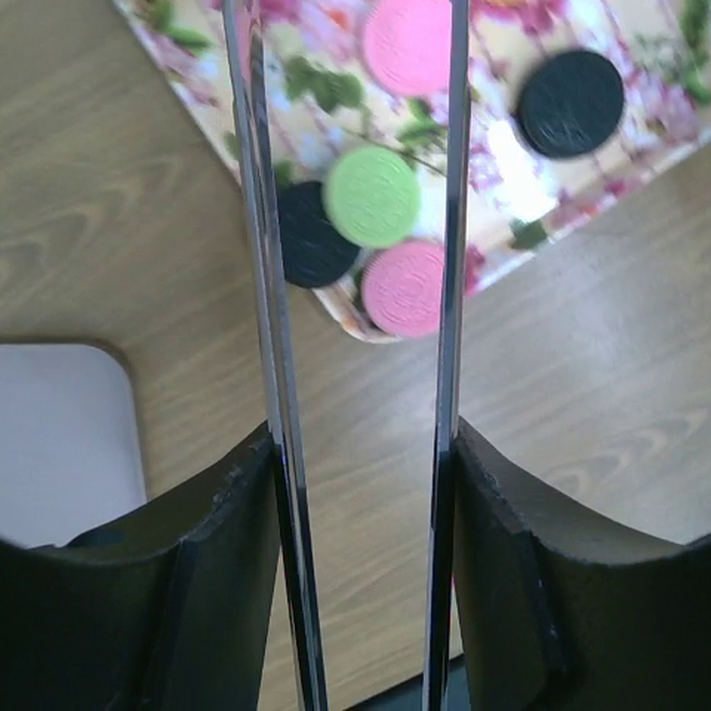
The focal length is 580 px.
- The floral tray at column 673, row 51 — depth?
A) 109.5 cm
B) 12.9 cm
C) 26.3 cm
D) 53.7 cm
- C
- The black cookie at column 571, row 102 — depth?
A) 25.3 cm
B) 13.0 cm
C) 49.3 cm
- A
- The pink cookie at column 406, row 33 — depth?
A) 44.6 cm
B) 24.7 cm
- B
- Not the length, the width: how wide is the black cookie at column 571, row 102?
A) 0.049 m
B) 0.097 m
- A
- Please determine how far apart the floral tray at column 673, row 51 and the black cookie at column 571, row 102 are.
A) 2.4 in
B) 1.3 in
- A
